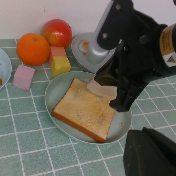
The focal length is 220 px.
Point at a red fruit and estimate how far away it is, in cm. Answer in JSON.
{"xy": [57, 33], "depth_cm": 52.1}
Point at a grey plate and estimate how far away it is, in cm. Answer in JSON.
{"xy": [78, 52], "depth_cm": 58.5}
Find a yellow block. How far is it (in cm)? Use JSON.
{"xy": [59, 65], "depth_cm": 48.7}
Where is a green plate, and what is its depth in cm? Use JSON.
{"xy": [57, 93], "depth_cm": 47.3}
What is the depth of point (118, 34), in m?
0.249
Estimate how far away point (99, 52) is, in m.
0.240
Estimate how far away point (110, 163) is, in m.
0.397
